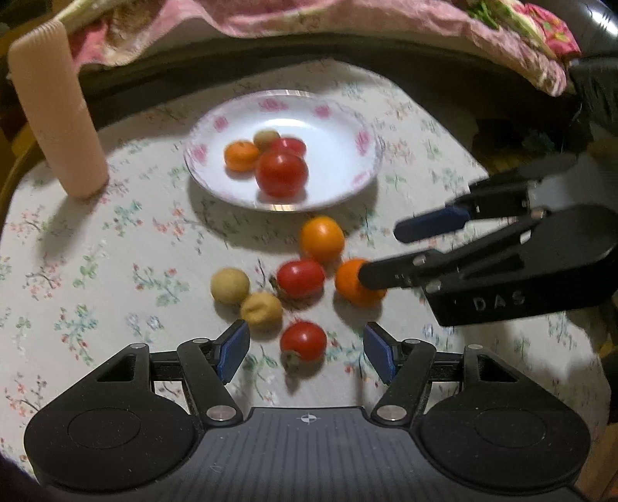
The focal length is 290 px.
Of pixel column 517, row 326 and pixel column 540, row 172, the one in front from the camera's view is pixel column 540, row 172.
In this image, the depth of pixel column 521, row 116 is roughly 67 centimeters.
From the lens, pixel column 338, row 178 is about 26 centimeters away.
